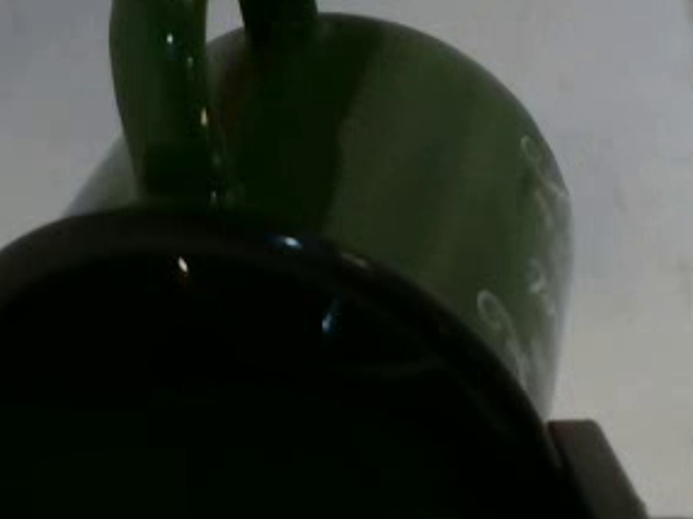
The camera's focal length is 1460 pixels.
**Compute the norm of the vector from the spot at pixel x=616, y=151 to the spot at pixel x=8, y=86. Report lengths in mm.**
~136 millimeters

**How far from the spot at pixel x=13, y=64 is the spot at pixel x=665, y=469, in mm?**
~166 millimeters

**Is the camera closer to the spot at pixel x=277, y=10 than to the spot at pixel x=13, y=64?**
Yes

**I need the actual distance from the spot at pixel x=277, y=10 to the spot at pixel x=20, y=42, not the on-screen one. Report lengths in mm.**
~141 millimeters

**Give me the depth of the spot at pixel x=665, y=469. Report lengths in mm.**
~289 millimeters

